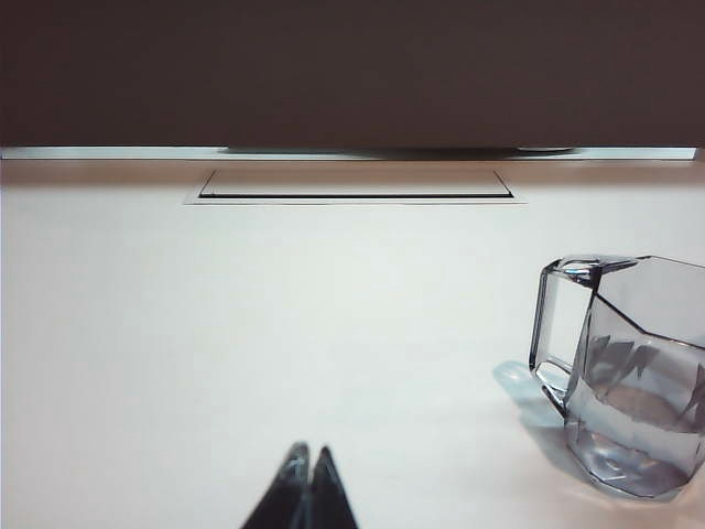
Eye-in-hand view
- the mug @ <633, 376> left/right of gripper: right
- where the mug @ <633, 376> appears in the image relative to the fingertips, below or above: above
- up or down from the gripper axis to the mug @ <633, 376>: down
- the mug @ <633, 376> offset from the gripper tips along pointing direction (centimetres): 10.8
